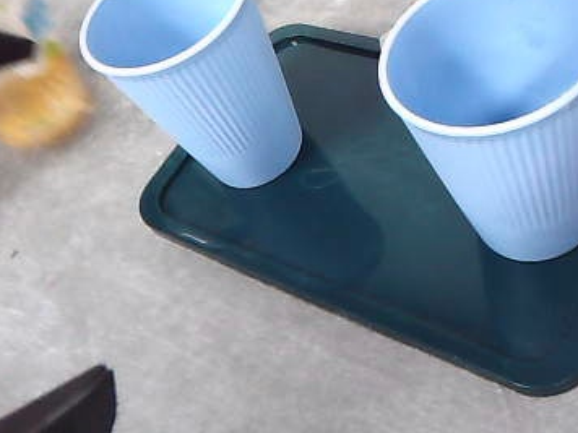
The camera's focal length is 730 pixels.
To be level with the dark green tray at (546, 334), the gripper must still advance 16.3 cm.
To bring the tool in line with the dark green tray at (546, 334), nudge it right.
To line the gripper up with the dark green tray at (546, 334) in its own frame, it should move 7.6 cm right and 8.8 cm down.
